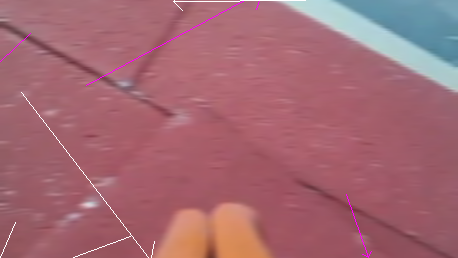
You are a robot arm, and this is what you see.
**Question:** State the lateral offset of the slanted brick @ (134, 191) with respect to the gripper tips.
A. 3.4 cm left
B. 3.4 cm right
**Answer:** A. 3.4 cm left

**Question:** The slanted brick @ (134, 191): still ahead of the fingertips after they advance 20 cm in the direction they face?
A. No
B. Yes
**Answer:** A. No

